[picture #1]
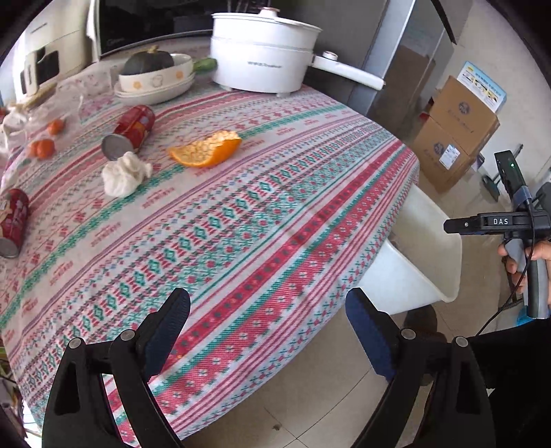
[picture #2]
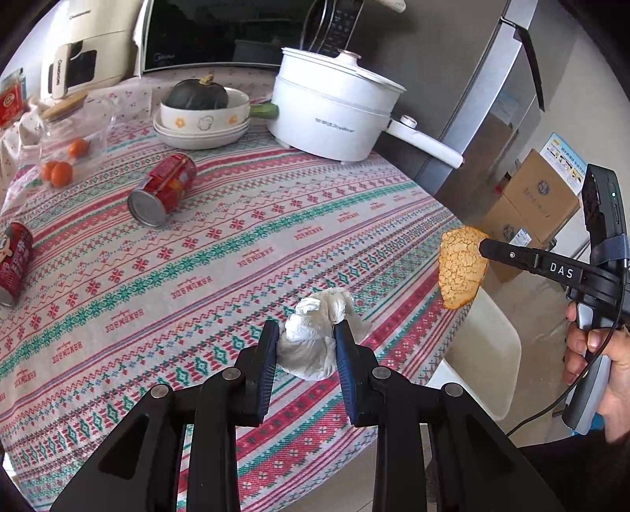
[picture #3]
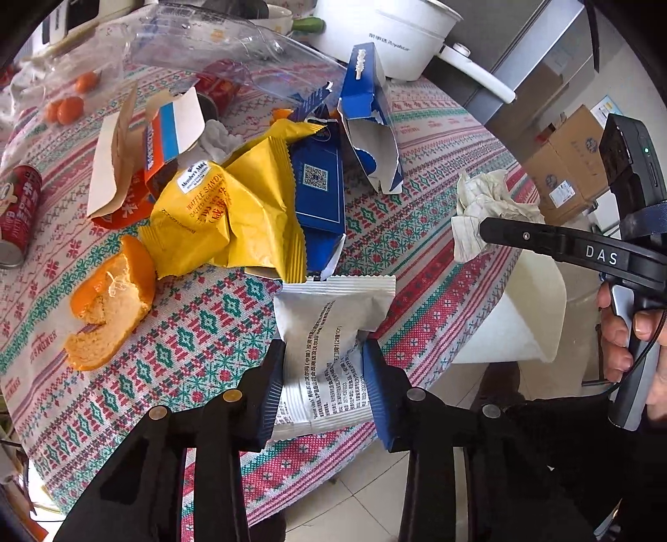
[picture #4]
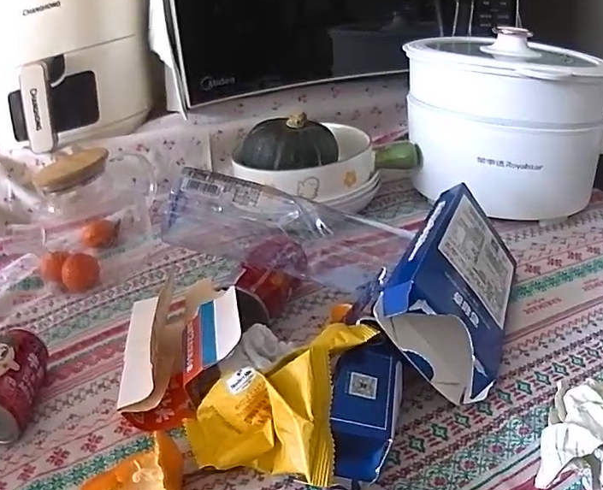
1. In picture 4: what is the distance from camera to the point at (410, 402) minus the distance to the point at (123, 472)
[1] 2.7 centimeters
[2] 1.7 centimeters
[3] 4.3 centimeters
3
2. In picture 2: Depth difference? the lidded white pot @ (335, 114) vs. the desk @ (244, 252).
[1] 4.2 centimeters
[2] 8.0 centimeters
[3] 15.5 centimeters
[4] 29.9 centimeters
2
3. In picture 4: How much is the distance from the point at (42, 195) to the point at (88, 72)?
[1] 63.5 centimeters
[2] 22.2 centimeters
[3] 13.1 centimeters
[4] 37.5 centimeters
2
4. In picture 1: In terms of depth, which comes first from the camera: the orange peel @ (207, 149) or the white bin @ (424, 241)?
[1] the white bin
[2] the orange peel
2
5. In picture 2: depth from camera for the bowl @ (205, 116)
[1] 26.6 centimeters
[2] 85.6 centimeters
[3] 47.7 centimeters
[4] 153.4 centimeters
1
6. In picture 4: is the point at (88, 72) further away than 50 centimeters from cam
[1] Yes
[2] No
1
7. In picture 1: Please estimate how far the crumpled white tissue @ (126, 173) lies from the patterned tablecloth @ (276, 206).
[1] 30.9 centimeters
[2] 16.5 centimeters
2
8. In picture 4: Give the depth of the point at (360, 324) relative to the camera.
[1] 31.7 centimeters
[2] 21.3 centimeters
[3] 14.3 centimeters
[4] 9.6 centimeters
1
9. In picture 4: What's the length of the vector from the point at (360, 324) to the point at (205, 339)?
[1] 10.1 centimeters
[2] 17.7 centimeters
1
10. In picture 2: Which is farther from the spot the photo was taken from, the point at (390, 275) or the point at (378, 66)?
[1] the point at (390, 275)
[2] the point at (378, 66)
2
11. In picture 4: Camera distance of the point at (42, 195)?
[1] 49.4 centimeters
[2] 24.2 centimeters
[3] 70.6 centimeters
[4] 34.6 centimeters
1
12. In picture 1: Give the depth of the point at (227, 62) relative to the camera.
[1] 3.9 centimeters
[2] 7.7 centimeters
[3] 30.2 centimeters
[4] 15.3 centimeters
3
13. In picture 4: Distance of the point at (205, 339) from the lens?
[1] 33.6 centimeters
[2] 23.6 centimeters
1
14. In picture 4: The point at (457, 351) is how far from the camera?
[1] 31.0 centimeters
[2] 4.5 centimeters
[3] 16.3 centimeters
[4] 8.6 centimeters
1
